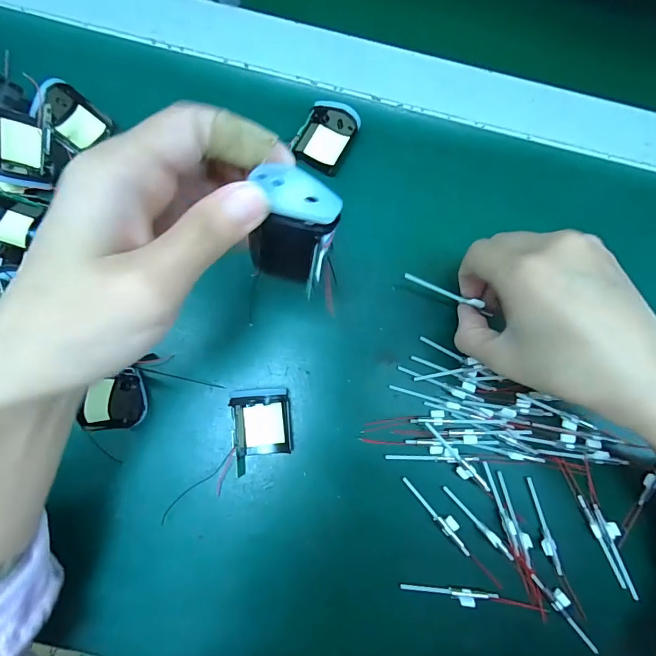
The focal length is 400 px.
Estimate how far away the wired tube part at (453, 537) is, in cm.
25.4
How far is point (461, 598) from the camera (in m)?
0.245
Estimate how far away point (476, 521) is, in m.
0.252
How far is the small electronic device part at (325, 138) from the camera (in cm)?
28.3
